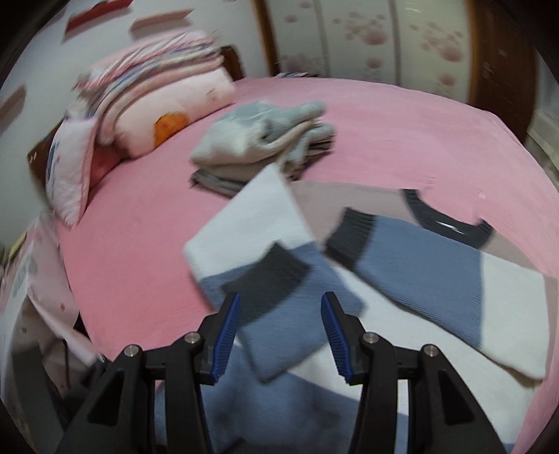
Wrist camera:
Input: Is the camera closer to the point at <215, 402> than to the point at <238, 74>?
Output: Yes.
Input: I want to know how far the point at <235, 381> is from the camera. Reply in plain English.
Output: The camera is 17.7 cm from the point at <235, 381>.
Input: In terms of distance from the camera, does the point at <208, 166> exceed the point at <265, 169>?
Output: Yes.
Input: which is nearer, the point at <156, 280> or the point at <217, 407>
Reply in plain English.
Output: The nearer one is the point at <217, 407>.
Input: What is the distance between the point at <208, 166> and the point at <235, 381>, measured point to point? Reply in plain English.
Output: Best guess: 38.4 cm.
